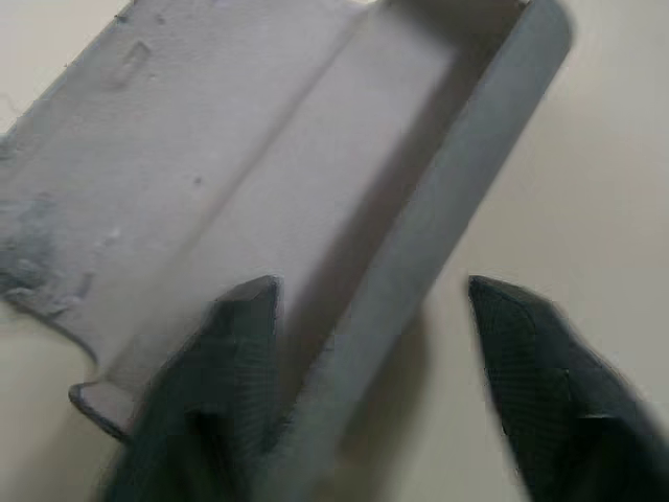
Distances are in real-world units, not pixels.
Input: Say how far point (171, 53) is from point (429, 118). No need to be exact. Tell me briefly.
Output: Around 3 inches.
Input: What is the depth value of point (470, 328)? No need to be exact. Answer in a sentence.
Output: That's 4 inches.
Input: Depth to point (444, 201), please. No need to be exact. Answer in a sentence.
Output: It's about 4 inches away.
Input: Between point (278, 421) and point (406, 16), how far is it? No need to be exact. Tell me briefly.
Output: Estimated: 5 inches.
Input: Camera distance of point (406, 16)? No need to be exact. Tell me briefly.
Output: 6 inches from the camera.
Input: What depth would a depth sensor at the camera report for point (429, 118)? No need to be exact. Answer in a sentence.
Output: Point (429, 118) sits about 5 inches away.
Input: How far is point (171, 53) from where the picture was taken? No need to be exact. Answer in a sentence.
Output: That's 5 inches.
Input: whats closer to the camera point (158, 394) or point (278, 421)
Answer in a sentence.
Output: Point (158, 394) is closest.
